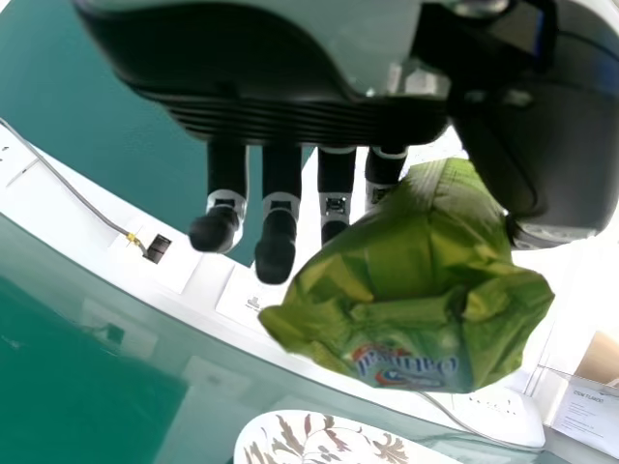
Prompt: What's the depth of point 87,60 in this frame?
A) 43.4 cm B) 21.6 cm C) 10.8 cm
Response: A

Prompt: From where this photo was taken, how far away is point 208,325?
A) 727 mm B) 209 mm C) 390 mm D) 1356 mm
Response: C

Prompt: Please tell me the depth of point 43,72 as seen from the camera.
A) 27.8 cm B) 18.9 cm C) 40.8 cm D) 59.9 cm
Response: C

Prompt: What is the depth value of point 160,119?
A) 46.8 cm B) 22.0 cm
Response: A

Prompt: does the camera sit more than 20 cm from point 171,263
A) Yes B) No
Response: A

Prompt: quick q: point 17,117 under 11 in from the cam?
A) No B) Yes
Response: A

